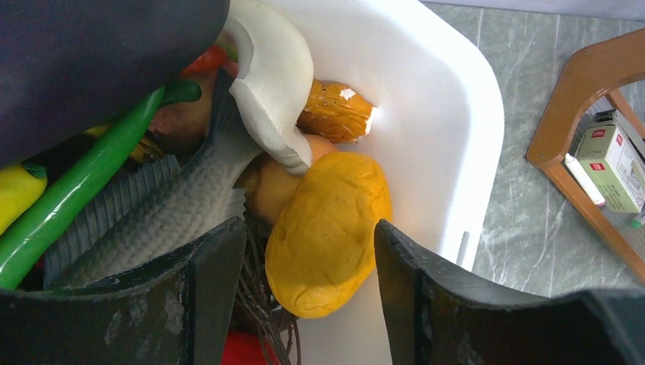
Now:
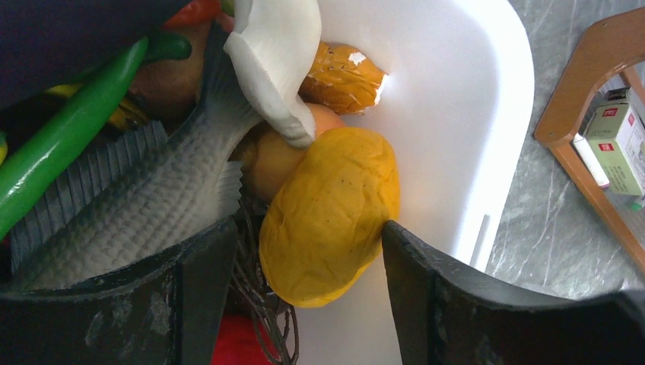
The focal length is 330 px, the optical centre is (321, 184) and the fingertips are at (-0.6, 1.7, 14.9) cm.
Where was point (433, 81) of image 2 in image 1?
[415, 112]
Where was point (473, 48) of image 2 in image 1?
[446, 83]
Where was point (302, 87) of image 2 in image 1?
[299, 120]
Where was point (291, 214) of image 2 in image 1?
[293, 231]
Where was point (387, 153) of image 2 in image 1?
[377, 173]
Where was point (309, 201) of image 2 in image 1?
[309, 218]
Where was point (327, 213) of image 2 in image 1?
[324, 228]
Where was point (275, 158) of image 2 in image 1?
[276, 185]
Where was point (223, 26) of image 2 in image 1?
[228, 72]
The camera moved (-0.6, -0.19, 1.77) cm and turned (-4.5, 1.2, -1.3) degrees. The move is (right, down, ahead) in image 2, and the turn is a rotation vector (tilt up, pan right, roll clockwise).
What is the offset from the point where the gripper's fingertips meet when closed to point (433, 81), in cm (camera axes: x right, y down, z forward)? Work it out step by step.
Same point in image 1: (415, 112)
Lens distortion: small
With the camera's turn undone = (415, 112) rotated by (4.5, -1.2, 1.3) degrees = (411, 87)
Shift in x = 411 - 433 = -22 px
Pixels from centre = 411 - 321 = 90 px
Depth = (focal length * move right - pixels from centre * move ahead) / shift = (330 * (-0.6) - 90 * 1.77) / (-22) = (-198 - 159.3) / (-22) = -357.3 / (-22) = 16.2 cm
Right of the camera = (x - centre x) * depth / focal length = (433 - 321) * 16.2 / 330 = 5.5 cm
Down from the camera = (y - centre y) * depth / focal length = (81 - 184) * 16.2 / 330 = -5.1 cm
Offset = (right, down, depth) - fingertips = (5.5, -5.1, 16.2) - (-0.6, 1.7, 14.9) = (6.1, -6.8, 1.3) cm
Would the fingertips close on that exact spot? no
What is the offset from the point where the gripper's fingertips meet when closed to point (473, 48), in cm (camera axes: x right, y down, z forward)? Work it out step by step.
Same point in image 1: (446, 83)
Lens distortion: small
With the camera's turn undone = (446, 83) rotated by (4.5, -1.2, 1.3) degrees = (444, 58)
Shift in x = 444 - 473 = -29 px
Pixels from centre = 444 - 321 = 123 px
Depth = (focal length * move right - pixels from centre * move ahead) / shift = (330 * (-0.6) - 123 * 1.77) / (-29) = (-198 - 217.71) / (-29) = -415.71 / (-29) = 14.3 cm
Right of the camera ~ 6.7 cm
Down from the camera ~ -6.0 cm
Offset = (right, down, depth) - fingertips = (6.7, -6.0, 14.3) - (-0.6, 1.7, 14.9) = (7.3, -7.7, -0.6) cm
Would the fingertips close on that exact spot? no
